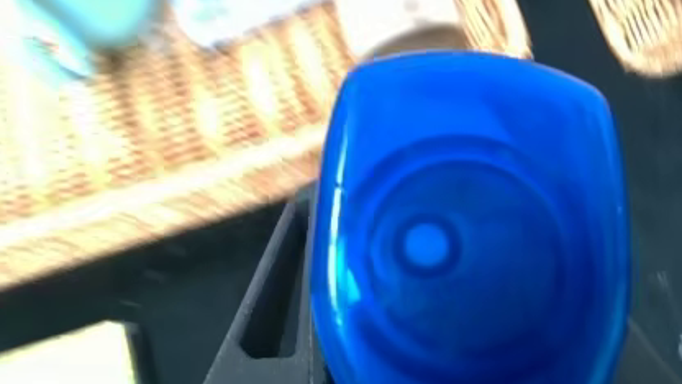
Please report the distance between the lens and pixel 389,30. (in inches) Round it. 9
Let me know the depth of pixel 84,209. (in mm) 204
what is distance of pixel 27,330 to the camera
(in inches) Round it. 10
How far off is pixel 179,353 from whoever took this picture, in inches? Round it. 10
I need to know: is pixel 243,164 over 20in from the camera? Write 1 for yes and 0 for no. 0
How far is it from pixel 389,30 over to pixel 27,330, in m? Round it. 0.22
